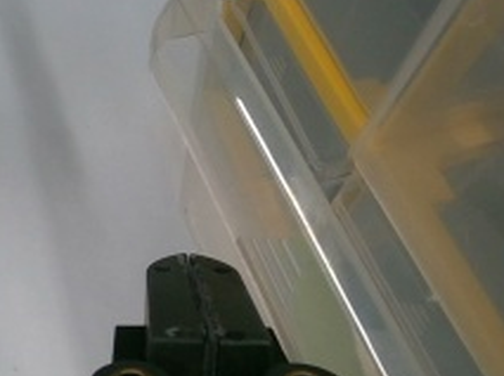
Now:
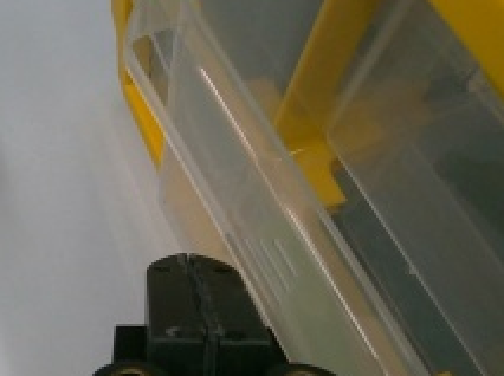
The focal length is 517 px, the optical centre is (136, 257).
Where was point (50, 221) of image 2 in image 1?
[123, 219]
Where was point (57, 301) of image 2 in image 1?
[128, 296]
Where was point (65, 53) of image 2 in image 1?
[141, 62]
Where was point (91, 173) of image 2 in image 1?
[163, 177]
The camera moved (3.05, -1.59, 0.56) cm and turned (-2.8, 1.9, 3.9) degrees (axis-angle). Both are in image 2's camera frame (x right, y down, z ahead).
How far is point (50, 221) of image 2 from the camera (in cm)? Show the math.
In image 1: (123, 219)
Lens distortion: small
Without the rotation = (123, 219) rotated by (2.8, -1.9, -3.9) degrees = (102, 195)
Disparity in x = 102 - 50 = 52 px
Pixels from centre = 102 - 136 = -34 px
Depth = (focal length * move right - pixels from centre * move ahead) / disparity = (517 * 3.05 - (-34) * 0.56) / 52 = (1576.85 - (-19.04)) / 52 = 1595.89 / 52 = 30.7 cm
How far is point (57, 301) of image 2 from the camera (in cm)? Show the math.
In image 1: (128, 296)
Lens distortion: small
Without the rotation = (128, 296) rotated by (2.8, -1.9, -3.9) degrees = (113, 272)
Disparity in x = 113 - 57 = 56 px
Pixels from centre = 113 - 136 = -23 px
Depth = (focal length * move right - pixels from centre * move ahead) / disparity = (517 * 3.05 - (-23) * 0.56) / 56 = (1576.85 - (-12.88)) / 56 = 1589.73 / 56 = 28.4 cm
